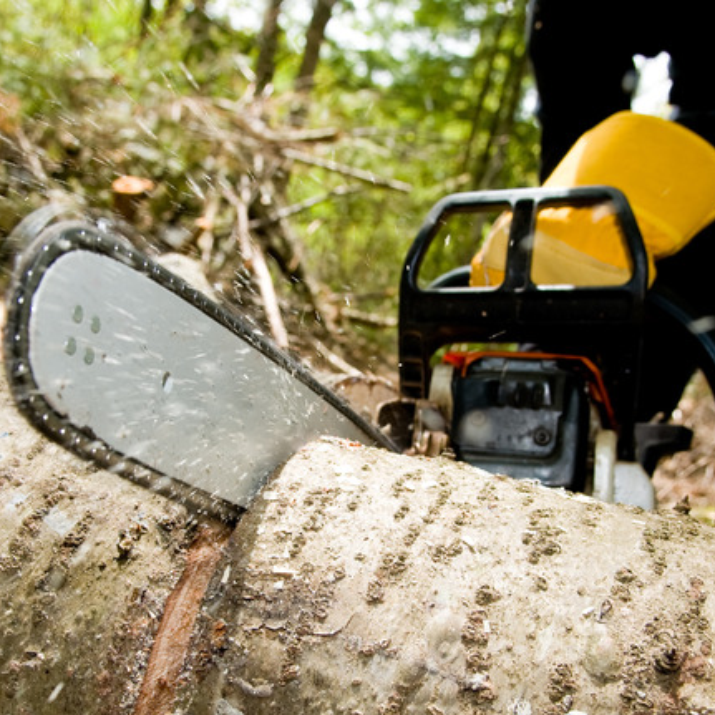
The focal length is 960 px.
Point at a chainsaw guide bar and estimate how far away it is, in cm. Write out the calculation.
Location: (156, 374)
Edges: (10, 287), (392, 447)
Size in pixels = sqrt((392 - 10)^2 + (447 - 287)^2) = 414 px
Real size: about 17.7 cm
Depth = focal length * real size / size in pixels = 960 * 17.7 / 414 = 41.0 cm
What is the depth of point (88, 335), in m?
0.395
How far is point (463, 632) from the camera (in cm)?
35.4
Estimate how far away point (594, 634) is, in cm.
34.7
